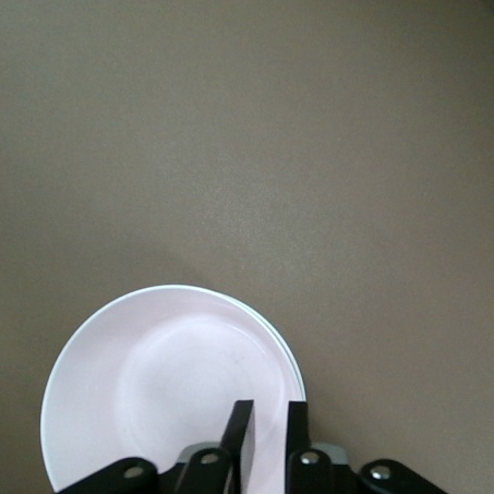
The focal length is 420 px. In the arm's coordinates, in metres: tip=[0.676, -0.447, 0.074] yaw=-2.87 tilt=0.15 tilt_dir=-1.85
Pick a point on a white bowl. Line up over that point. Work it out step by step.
White bowl: pixel (146, 381)
Going straight down, the gripper lands at: (268, 384)
Gap right in the image ≈ -0.066 m
Gap up in the image ≈ 0.004 m
Image right, in the arm's axes = (cos(yaw), sin(yaw)) = (cos(-2.87), sin(-2.87)) = (-0.963, -0.268)
Image up, in the arm's axes = (-sin(yaw), cos(yaw)) = (0.268, -0.963)
Move = gap right × image right + gap up × image up = -0.066 × (-0.963, -0.268) + 0.004 × (0.268, -0.963) = (0.065, 0.014) m
Target = tip + move = (0.676, -0.447) + (0.065, 0.014) = (0.741, -0.433) m
Distance to move = √(0.065² + 0.014²) = 0.066 m
Lined up to begin with (within 0.02 m)? 0.066 ≥ 0.02, so no
